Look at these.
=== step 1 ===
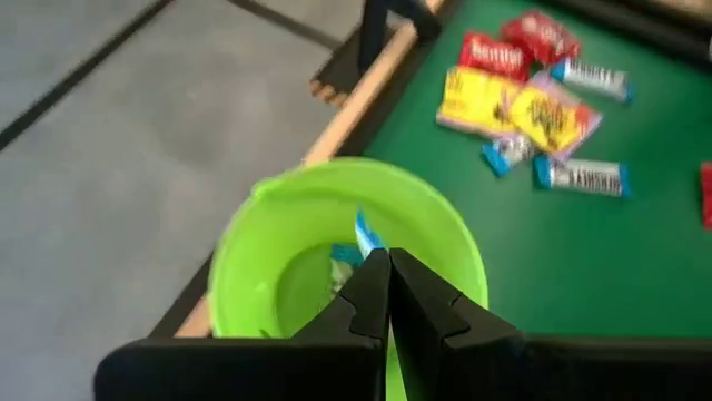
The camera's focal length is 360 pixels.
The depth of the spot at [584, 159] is 0.36 meters.
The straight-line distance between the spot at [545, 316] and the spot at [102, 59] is 1.79 meters.
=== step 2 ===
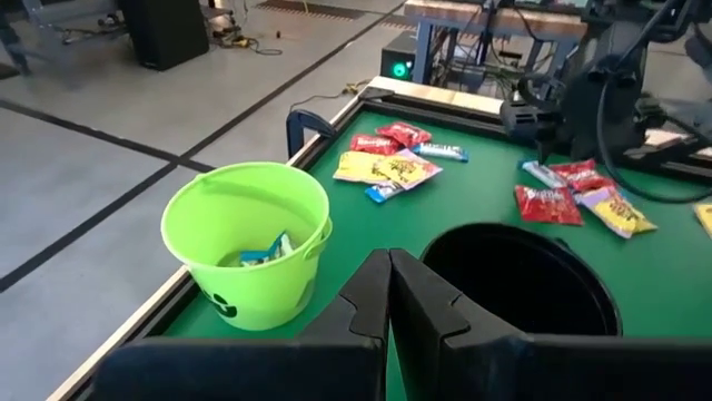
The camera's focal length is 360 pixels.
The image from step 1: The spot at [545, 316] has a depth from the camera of 0.30 meters.
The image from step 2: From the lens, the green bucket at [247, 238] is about 0.42 meters away.
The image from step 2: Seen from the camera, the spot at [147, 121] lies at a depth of 2.42 meters.
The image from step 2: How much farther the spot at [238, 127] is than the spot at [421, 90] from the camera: 1.59 meters.
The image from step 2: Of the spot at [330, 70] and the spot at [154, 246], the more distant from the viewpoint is the spot at [330, 70].
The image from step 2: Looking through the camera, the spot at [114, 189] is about 1.86 meters away.
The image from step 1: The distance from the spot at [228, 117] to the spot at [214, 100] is 0.10 meters.
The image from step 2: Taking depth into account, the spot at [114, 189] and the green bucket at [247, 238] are 1.84 meters apart.
